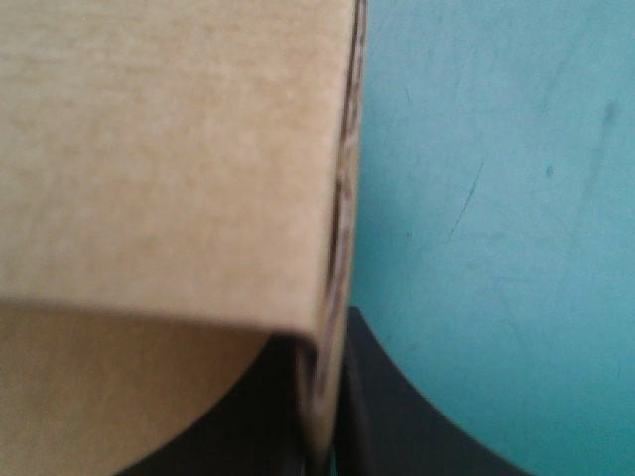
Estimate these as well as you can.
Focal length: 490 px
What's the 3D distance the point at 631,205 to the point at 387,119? 118 millimeters
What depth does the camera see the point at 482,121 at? 225 millimeters
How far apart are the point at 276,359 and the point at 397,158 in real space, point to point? 154 millimeters
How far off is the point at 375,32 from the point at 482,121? 63 millimeters
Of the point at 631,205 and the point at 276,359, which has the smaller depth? The point at 276,359
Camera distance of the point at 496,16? 219 millimeters
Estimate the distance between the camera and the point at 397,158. 229 millimeters
